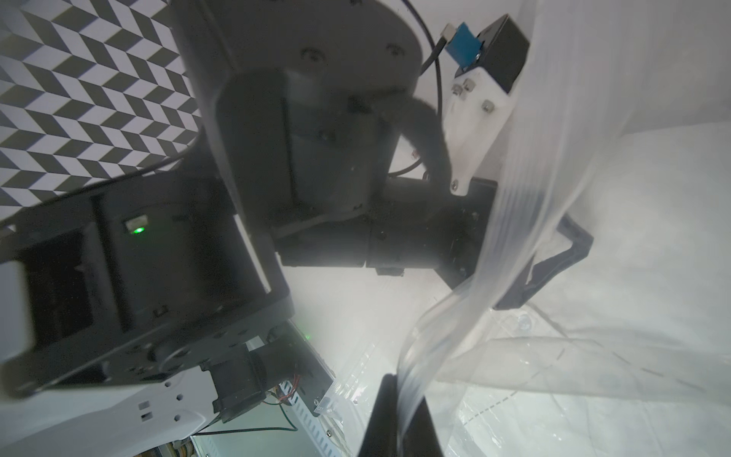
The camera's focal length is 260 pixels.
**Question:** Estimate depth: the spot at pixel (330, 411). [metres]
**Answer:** 0.394

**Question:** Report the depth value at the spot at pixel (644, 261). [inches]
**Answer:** 6.9

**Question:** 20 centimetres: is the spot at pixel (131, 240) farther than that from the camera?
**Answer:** No.

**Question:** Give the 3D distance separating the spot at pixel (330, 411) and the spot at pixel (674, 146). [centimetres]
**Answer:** 46.5

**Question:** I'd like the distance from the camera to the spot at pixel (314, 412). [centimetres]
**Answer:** 41.7

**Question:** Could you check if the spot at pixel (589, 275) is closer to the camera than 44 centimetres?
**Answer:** Yes.

